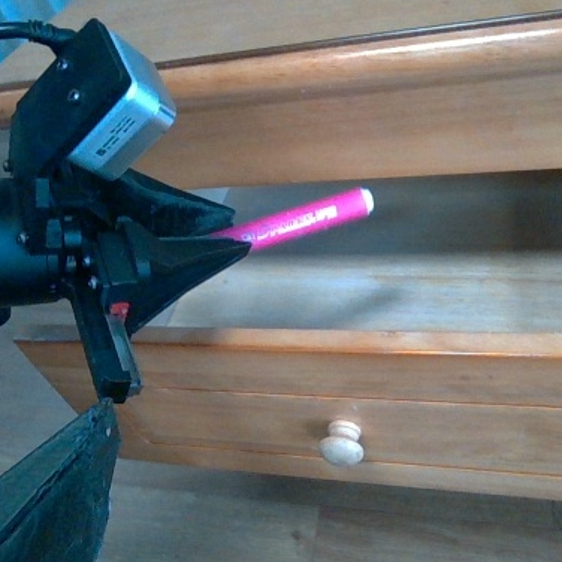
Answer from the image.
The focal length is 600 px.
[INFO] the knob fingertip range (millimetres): 223
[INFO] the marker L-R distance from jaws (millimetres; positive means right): -9
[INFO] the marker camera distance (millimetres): 308
